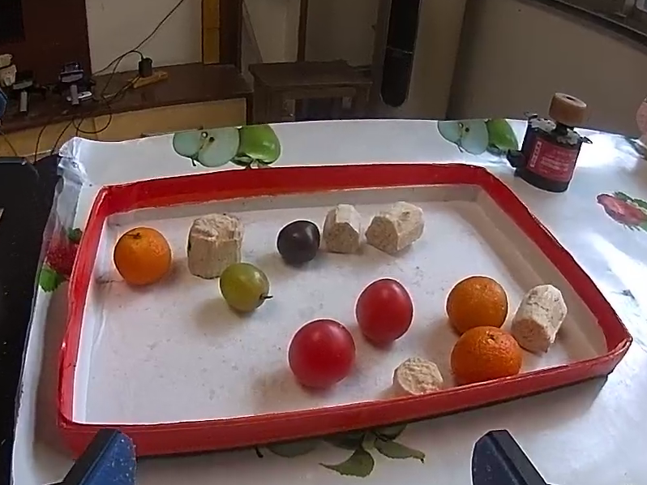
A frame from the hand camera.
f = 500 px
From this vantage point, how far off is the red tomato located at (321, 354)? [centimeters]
Depth: 22.6 centimeters.
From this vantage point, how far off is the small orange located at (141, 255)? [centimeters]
Depth: 27.5 centimeters.
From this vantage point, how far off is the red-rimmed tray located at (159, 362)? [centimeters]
Depth: 24.7 centimeters.
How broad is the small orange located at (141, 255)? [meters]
The small orange located at (141, 255): about 0.033 meters.
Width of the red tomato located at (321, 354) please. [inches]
1.2 inches wide.
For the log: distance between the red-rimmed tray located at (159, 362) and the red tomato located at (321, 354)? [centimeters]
About 8.5 centimeters apart.
